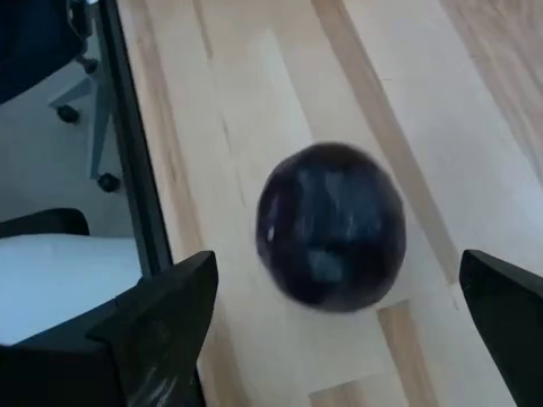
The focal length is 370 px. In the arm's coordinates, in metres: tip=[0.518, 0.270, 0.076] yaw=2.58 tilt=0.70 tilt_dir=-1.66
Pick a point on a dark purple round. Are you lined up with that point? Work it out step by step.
Dark purple round: pixel (329, 221)
Spot straight below the gripper: (358, 273)
Gap right in the image ≈ -0.007 m
Gap up in the image ≈ 0.017 m
Image right, in the arm's axes = (cos(yaw), sin(yaw)) = (cos(2.58), sin(2.58)) = (-0.846, 0.533)
Image up, in the arm's axes = (-sin(yaw), cos(yaw)) = (-0.533, -0.846)
Move = gap right * image right + gap up * image up = -0.007 * (-0.846, 0.533) + 0.017 * (-0.533, -0.846) = (-0.003, -0.018) m
Target = tip + move = (0.518, 0.270) + (-0.003, -0.018) = (0.515, 0.252) m
Distance to move = sqrt((-0.003)^2 + (-0.018)^2) = 0.018 m
Lined up (within 0.02 m)? 0.018 < 0.02, so yes
